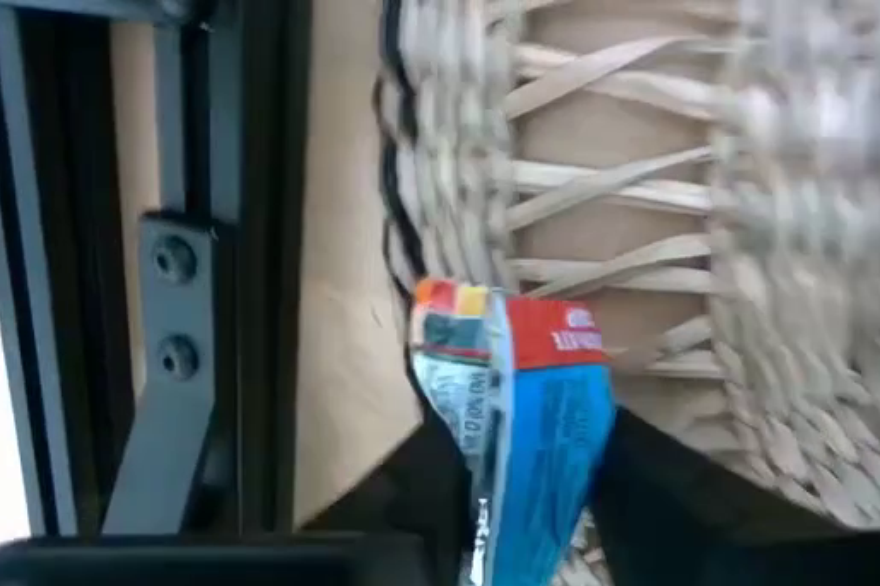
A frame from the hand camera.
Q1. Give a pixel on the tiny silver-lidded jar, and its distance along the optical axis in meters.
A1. tiny silver-lidded jar not found

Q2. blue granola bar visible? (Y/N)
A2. Y

